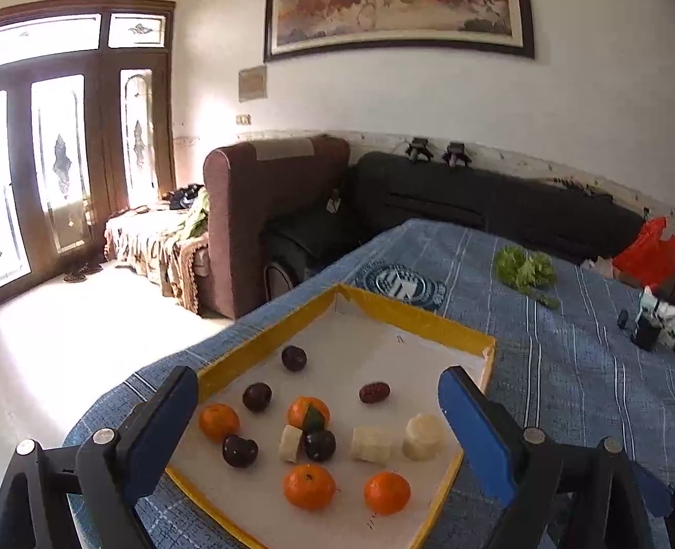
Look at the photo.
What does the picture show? Gripper fingers reach toward a yellow-edged tray of assorted fruit on a blue cloth-covered table in a living room with sofas.
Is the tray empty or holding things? The tray is holding several things.
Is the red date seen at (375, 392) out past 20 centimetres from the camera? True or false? True.
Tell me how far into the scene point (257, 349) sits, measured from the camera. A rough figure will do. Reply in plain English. Along the camera's viewing axis, point (257, 349) is 32 centimetres out.
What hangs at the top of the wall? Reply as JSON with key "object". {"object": "framed picture"}
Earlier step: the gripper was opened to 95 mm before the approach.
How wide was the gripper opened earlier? 95 mm
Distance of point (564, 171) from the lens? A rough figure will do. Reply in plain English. From the viewpoint of this photo, point (564, 171) is 132 centimetres away.
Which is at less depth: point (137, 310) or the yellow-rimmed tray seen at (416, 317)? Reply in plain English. In the depth comparison of point (137, 310) and the yellow-rimmed tray seen at (416, 317), the closer one is the yellow-rimmed tray seen at (416, 317).
